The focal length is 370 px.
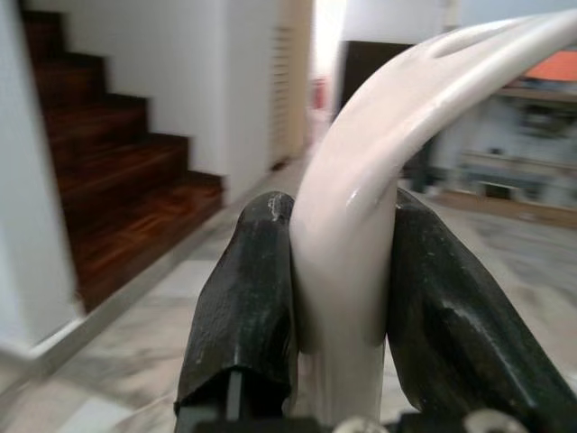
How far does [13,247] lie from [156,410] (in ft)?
1.637

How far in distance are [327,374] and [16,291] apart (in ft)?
3.281

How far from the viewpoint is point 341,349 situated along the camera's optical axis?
0.071 m

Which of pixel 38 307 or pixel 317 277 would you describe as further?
pixel 38 307

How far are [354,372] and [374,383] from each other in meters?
0.017

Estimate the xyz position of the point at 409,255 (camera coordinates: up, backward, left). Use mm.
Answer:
(-8, -62, -21)

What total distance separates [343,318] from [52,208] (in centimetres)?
100.0

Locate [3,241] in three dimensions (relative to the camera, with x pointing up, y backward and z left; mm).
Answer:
(-67, -801, 630)

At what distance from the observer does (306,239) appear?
6.5 centimetres

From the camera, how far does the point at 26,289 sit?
2.790 feet

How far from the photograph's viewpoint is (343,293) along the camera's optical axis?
6.5cm

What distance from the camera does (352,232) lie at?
61mm

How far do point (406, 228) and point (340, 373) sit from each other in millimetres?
33

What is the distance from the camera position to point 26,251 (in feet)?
2.760

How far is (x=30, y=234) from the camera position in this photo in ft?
2.772

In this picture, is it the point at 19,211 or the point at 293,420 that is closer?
the point at 293,420

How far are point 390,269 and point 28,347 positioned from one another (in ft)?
3.639

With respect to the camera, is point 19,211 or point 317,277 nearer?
point 317,277

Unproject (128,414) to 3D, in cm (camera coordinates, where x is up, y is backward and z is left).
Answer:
(-47.7, -85.1, 37.6)

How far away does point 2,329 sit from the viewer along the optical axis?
90.1 cm

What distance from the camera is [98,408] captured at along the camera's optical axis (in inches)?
33.84
